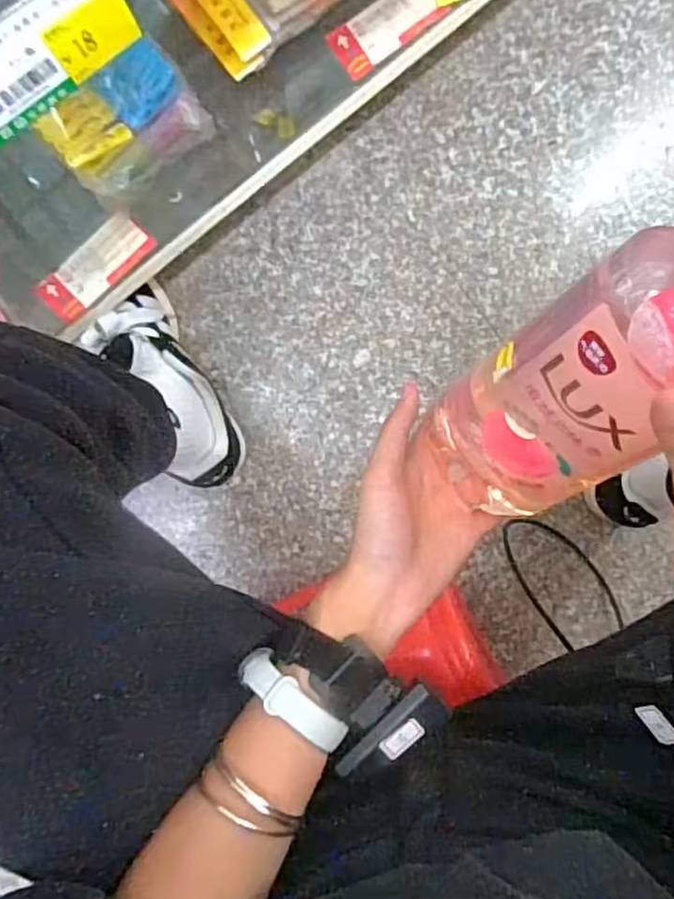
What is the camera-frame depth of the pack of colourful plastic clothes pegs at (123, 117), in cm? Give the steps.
Edges: (68, 170), (186, 79)
Real span across the line of sight ~ 11.6 cm
Apparent span = sqrt((186 - 68)**2 + (170 - 79)**2) = 149 px
Focal length ~ 690 px
Depth = focal length * real span / apparent span = 690 * 11.6 / 149 = 53.7 cm
